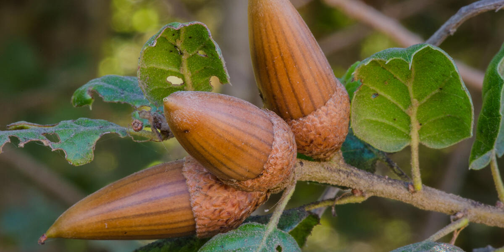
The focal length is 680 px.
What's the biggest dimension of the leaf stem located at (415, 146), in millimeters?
17
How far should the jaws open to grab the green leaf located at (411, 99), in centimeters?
1.9
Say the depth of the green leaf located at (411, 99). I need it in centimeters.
11.1
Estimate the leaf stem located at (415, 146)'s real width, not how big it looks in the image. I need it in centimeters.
0.1
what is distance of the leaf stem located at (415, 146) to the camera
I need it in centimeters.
11.3
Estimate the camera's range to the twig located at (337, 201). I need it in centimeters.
11.2
